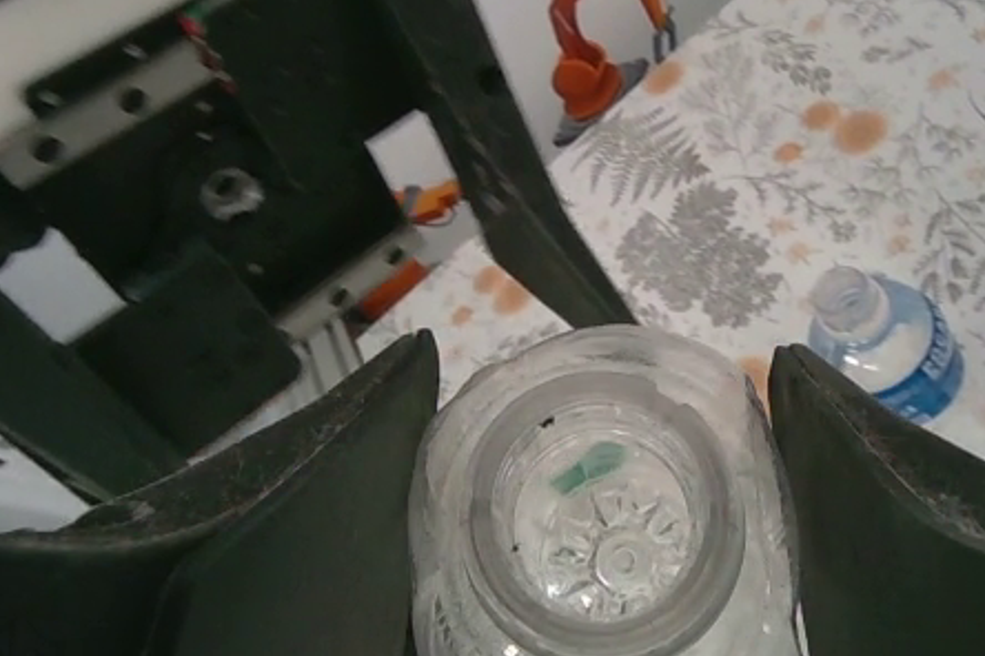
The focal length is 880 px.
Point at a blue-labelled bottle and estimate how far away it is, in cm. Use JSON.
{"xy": [897, 353], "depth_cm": 38.8}
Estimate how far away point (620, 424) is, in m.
0.127
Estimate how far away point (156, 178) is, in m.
0.204
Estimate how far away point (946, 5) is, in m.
0.663
